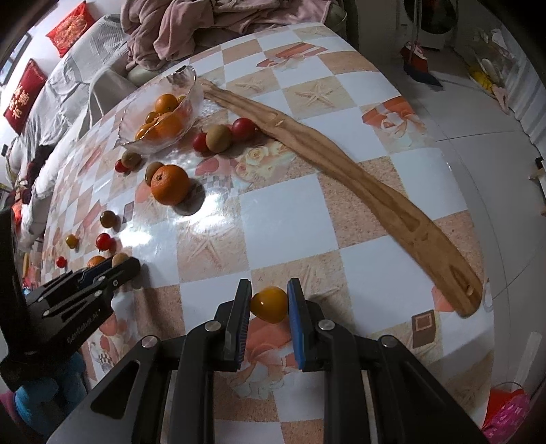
Q1. Which one is more in the foreground, the spot at 357,266 or the spot at 196,183?
A1. The spot at 357,266, I think.

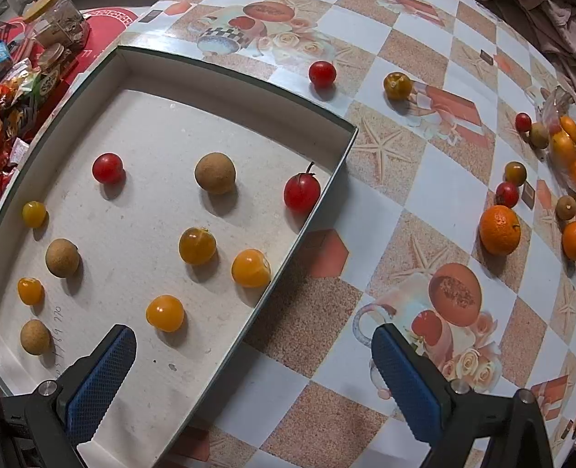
Q2. Which one is more in the foreground, the spot at 69,340 or the spot at 381,94?
A2. The spot at 69,340, I think.

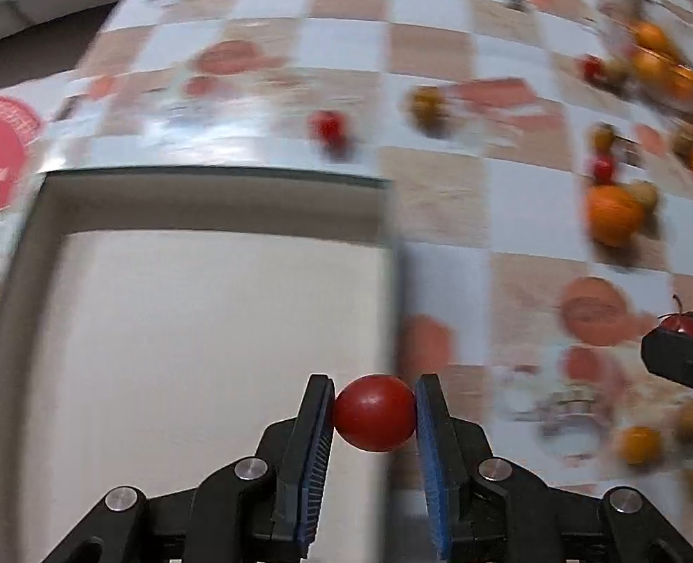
Q3. Which one is more in the foreground, the spot at 597,24 or the spot at 59,333?
A3. The spot at 59,333, I think.

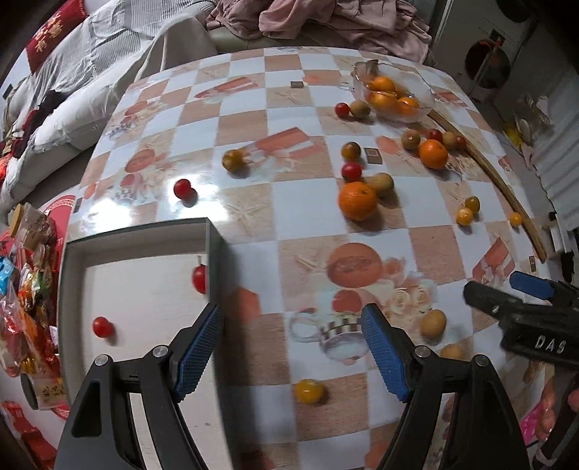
Q4. Which one is more in the foreground, the spot at 140,267 or the spot at 362,110?
A4. The spot at 140,267, I think.

